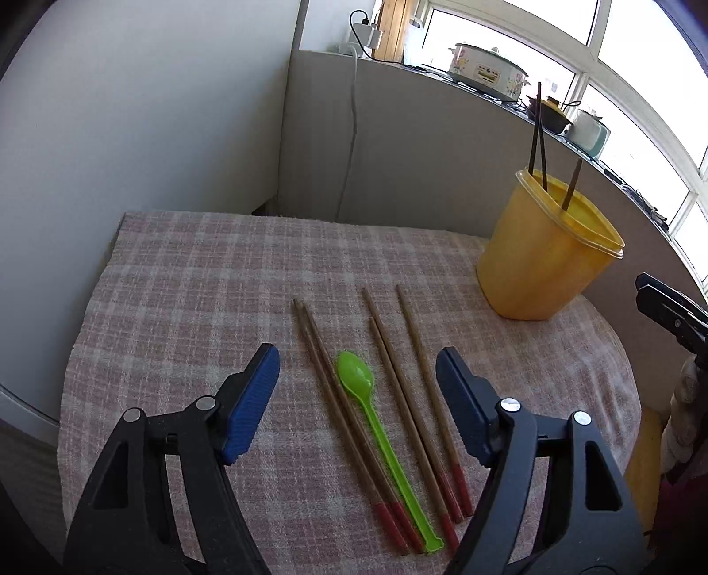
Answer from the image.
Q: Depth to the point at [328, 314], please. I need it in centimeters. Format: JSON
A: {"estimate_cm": 23}
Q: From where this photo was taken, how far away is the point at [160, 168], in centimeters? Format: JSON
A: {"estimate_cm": 27}
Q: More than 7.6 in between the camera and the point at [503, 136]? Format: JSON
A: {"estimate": true}
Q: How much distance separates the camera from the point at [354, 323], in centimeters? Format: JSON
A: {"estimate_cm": 23}
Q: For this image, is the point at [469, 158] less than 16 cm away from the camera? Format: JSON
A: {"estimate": false}
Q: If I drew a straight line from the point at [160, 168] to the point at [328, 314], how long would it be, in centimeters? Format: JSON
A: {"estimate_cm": 30}
